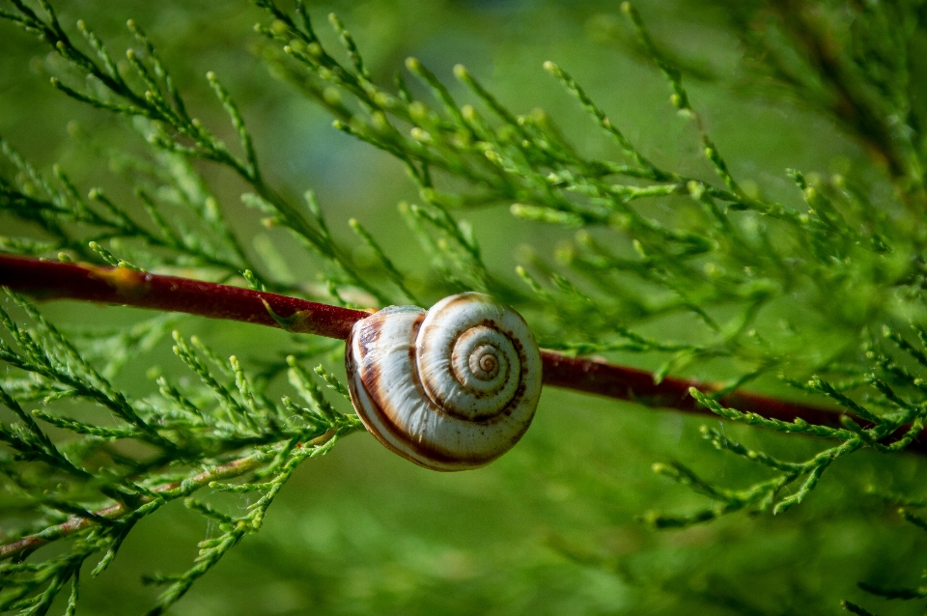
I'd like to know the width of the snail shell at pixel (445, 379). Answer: My estimate is 1.6 cm.
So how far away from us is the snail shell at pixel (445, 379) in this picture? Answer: 7.4 cm.
